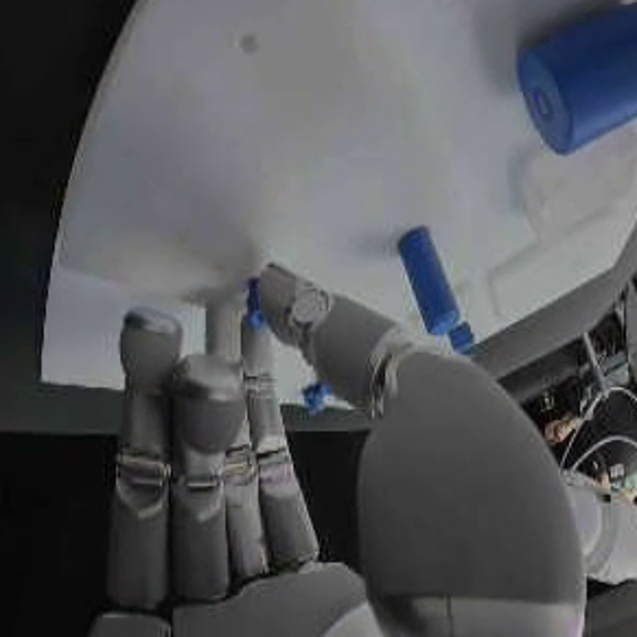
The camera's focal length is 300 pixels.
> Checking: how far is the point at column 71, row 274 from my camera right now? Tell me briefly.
The camera is 99 mm from the point at column 71, row 274.
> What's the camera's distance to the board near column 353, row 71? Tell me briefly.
Estimated at 78 mm.
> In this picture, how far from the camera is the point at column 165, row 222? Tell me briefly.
The camera is 95 mm from the point at column 165, row 222.
